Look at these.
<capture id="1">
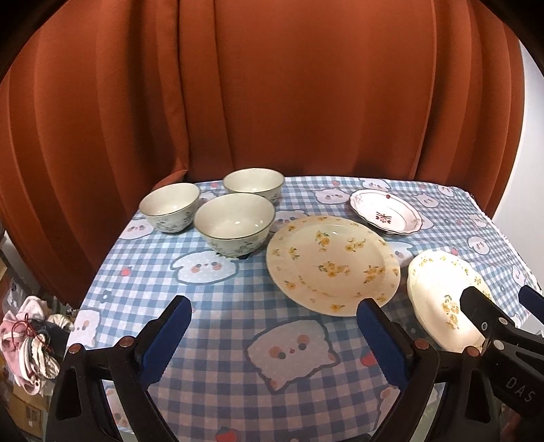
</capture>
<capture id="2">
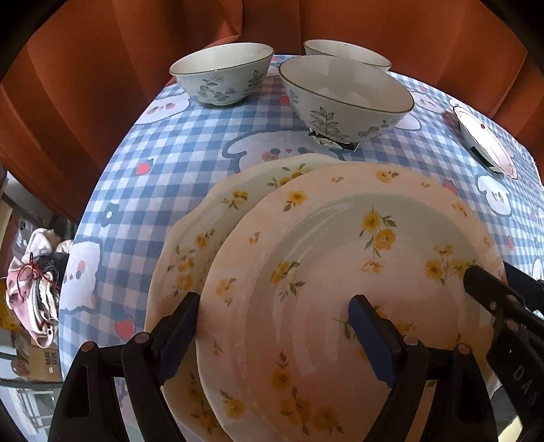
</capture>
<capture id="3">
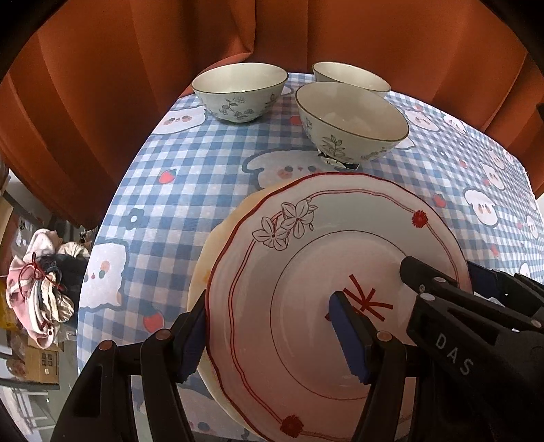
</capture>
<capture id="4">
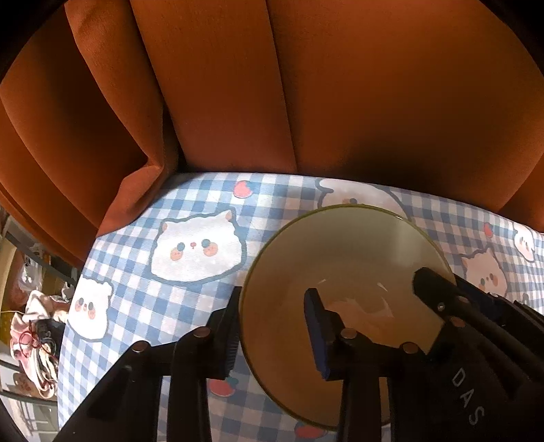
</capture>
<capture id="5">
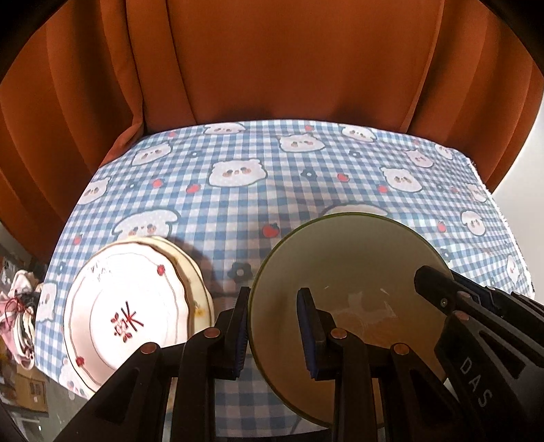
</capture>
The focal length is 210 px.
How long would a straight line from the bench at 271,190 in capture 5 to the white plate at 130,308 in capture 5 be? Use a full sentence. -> The real-world distance between the bench at 271,190 in capture 5 and the white plate at 130,308 in capture 5 is approximately 25.6 centimetres.
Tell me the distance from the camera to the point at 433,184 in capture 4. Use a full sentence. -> The picture puts the point at 433,184 in capture 4 at a depth of 20.2 centimetres.
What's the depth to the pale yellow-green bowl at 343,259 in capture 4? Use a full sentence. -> The pale yellow-green bowl at 343,259 in capture 4 has a depth from the camera of 13.5 centimetres.
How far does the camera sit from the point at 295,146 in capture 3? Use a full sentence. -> Measured from the camera, the point at 295,146 in capture 3 is 25.1 centimetres away.
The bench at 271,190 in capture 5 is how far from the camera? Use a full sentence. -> Along the camera's viewing axis, the bench at 271,190 in capture 5 is 32.9 centimetres out.
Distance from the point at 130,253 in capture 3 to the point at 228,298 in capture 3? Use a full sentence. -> The distance separating the point at 228,298 in capture 3 and the point at 130,253 in capture 3 is roughly 14.2 centimetres.
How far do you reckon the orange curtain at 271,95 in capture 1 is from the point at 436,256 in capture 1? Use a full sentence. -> A straight line from the orange curtain at 271,95 in capture 1 to the point at 436,256 in capture 1 would be 49.7 centimetres long.
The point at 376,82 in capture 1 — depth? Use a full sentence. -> The point at 376,82 in capture 1 is at a depth of 42.4 centimetres.
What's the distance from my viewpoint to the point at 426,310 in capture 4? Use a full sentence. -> The range from the camera to the point at 426,310 in capture 4 is 9.9 centimetres.
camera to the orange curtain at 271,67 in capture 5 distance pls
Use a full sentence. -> From the lens, the orange curtain at 271,67 in capture 5 is about 37.9 centimetres away.
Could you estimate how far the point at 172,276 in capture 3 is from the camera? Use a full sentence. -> The point at 172,276 in capture 3 is at a depth of 16.6 centimetres.
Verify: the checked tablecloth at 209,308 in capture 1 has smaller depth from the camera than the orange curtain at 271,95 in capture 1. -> yep
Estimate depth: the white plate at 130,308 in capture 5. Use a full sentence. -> From where the picture was taken, the white plate at 130,308 in capture 5 is about 17.9 centimetres away.
